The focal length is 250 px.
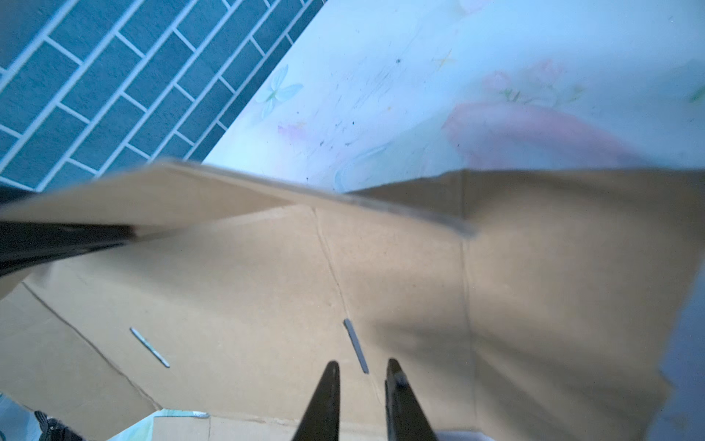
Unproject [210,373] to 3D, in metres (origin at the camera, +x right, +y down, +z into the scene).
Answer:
(-0.104, 0.094, 0.174)

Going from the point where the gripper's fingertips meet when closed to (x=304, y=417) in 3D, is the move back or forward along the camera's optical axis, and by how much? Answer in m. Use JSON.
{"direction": "back", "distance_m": 0.028}

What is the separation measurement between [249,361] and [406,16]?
0.42 meters

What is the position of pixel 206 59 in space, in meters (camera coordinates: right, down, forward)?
(-0.269, -0.283, 0.439)

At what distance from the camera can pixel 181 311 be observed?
135 millimetres

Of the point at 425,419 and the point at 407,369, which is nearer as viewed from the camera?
the point at 425,419

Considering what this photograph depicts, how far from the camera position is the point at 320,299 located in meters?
0.11

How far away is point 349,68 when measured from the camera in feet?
1.18

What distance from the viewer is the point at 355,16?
1.336 feet

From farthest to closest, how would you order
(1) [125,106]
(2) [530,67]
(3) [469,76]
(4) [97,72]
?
(1) [125,106] > (4) [97,72] > (3) [469,76] > (2) [530,67]

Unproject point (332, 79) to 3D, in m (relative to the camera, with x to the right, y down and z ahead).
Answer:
(-0.038, -0.210, 0.368)

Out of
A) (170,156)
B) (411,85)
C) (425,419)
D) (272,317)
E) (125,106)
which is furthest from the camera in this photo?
(170,156)

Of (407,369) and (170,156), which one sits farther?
(170,156)

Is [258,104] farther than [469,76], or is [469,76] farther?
[258,104]

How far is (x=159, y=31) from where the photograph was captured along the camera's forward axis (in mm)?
386

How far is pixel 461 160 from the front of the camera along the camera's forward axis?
8.76 inches

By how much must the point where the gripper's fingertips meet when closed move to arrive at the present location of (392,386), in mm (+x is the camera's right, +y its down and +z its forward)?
(11, -5, -18)

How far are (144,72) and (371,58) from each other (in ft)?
1.18

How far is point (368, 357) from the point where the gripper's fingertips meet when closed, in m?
0.04

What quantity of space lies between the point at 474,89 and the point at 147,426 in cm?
47.2

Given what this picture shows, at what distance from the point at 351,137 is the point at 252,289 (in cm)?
23.0

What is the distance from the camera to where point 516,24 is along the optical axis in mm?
253

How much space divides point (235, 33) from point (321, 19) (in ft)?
0.52

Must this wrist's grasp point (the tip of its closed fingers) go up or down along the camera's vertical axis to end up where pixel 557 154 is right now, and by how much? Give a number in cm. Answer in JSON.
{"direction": "up", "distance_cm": 10.4}

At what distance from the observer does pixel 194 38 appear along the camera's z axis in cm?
41.6

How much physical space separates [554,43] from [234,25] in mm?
492

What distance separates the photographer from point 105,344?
0.19 metres
